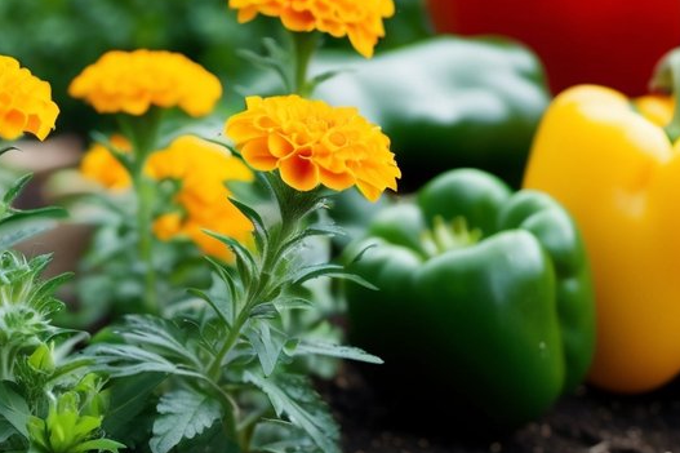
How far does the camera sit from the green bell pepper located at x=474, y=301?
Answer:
Roughly 71.6 cm from the viewpoint.
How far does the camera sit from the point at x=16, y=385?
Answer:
Roughly 64.2 cm from the viewpoint.
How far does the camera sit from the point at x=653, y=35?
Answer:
Roughly 87.0 cm from the viewpoint.
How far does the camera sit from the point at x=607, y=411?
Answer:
Roughly 76.5 cm from the viewpoint.
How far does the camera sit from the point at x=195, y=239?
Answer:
Roughly 72.1 cm from the viewpoint.
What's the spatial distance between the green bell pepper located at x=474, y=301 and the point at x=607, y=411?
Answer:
roughly 7.9 cm
